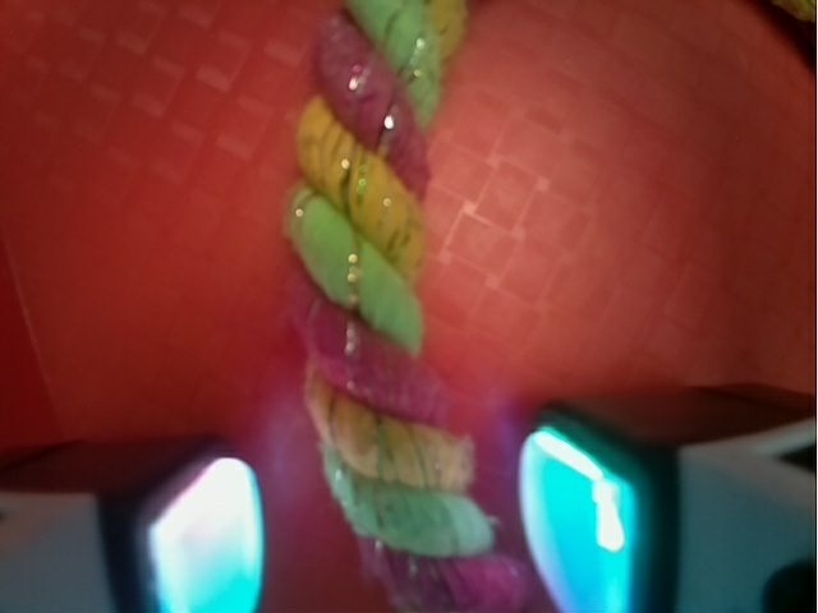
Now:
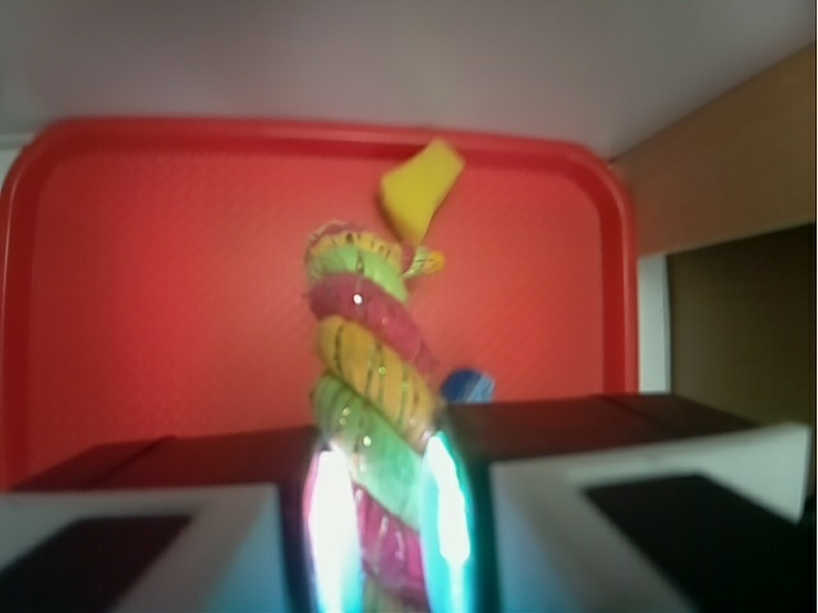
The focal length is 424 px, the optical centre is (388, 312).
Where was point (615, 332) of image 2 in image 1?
out of view
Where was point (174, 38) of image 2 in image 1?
out of view
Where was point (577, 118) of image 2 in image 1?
out of view
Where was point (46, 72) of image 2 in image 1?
out of view
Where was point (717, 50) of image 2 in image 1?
out of view
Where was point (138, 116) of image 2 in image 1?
out of view
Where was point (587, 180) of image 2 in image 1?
out of view
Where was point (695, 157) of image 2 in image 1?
out of view
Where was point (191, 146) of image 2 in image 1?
out of view
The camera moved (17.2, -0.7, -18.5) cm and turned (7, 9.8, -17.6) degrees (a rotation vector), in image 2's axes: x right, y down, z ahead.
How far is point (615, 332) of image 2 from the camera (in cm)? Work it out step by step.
Match in image 1: out of view, so can't triangulate
Depth: about 28.9 cm
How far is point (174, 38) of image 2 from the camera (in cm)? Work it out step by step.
Match in image 1: out of view, so can't triangulate
Depth: about 19.1 cm
